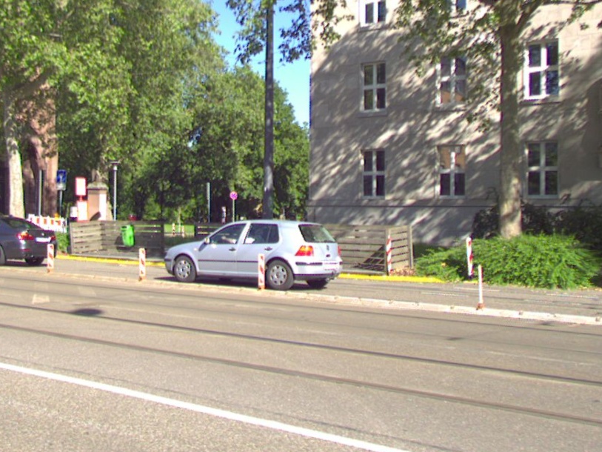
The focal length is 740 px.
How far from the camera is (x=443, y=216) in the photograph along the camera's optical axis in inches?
1155

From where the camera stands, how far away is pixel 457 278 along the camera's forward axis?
733 inches

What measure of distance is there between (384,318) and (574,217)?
17064mm

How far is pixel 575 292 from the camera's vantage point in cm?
1743

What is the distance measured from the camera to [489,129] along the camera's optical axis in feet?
77.0

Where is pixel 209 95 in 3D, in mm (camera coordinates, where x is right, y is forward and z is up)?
(-8422, 66925, 11583)

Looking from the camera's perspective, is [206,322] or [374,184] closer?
[206,322]

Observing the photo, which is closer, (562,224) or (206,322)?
(206,322)

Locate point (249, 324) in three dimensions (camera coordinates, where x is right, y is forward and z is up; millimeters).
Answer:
(-790, 11125, -1422)

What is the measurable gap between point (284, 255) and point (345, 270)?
1.23 m

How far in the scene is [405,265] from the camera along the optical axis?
20535 mm

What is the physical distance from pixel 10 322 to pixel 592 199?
70.8ft

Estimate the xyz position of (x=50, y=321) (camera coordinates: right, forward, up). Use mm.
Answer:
(-3774, 10807, -1416)

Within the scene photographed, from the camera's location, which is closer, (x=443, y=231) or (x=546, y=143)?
(x=546, y=143)

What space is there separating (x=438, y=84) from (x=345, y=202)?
5.93 metres

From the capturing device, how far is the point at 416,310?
44.4 ft

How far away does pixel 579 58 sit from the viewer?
26.9 meters

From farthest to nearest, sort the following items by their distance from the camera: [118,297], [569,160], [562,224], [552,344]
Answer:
[569,160] > [562,224] > [118,297] > [552,344]

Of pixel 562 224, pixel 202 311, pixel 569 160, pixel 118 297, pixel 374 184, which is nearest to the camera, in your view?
pixel 202 311

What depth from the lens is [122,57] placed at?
2873cm

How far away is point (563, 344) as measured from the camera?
9.79 m

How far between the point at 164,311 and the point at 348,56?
70.1ft

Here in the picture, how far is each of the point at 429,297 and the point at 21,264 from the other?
1102cm
